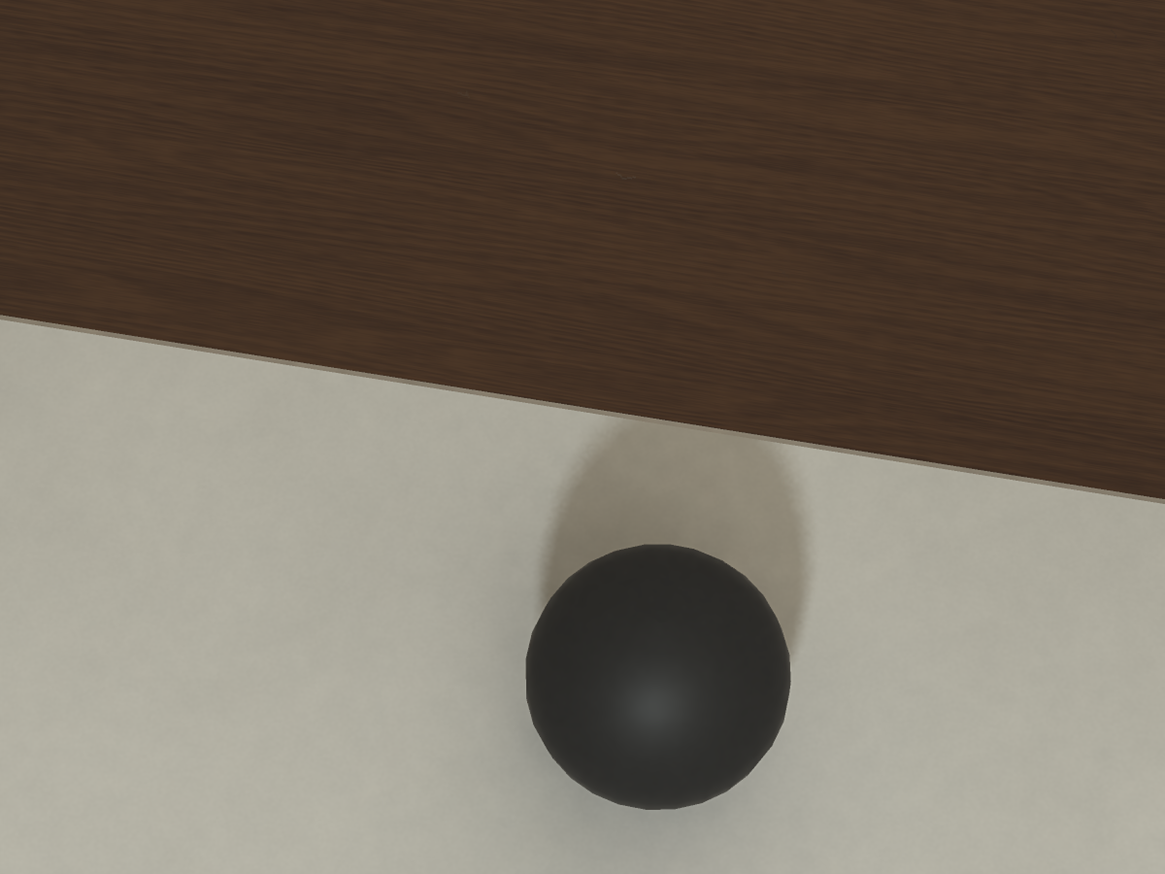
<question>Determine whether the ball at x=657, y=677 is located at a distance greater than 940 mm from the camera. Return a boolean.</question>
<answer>False</answer>
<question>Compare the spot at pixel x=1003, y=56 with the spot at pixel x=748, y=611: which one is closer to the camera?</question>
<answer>The spot at pixel x=748, y=611</answer>
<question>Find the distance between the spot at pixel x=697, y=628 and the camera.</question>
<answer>616 mm</answer>
